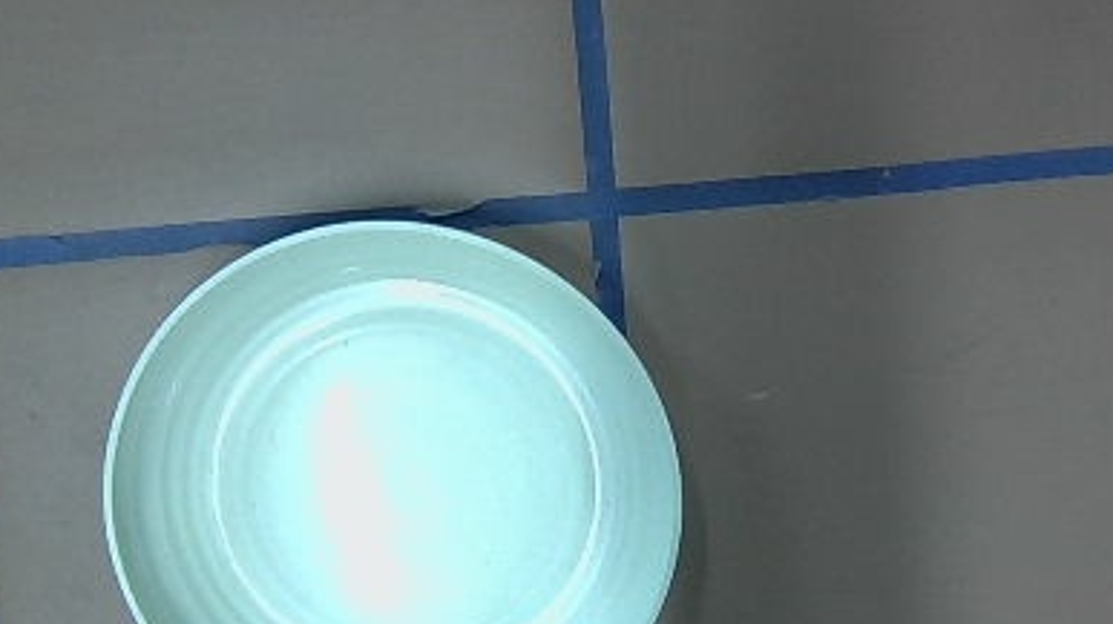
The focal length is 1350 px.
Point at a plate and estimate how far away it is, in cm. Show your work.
Position in the image: (395, 464)
Opposite edges: (117, 417), (671, 571)
Span in pixels = √((671 - 117)² + (571 - 417)²) = 575 px
True span ≈ 19.8 cm
Distance from the camera = focal length × true span / span in pixels = 1350 × 19.8 / 575 = 46.5 cm
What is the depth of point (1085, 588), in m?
0.512
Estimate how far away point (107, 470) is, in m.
0.458
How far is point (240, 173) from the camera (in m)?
0.463
